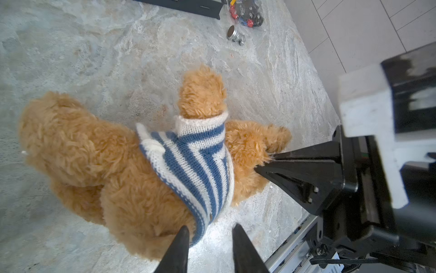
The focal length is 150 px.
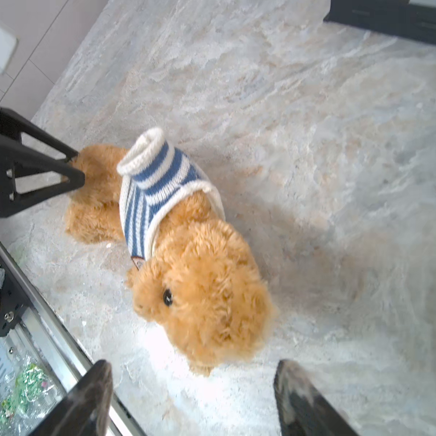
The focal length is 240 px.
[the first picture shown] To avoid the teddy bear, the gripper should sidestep right.
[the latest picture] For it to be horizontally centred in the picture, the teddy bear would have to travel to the right.
